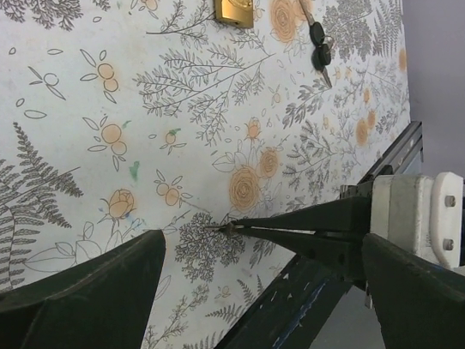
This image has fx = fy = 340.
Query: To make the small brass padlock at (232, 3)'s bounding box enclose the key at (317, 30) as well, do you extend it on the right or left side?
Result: right
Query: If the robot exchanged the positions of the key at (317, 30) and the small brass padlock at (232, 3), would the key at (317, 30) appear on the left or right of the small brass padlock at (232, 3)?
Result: left
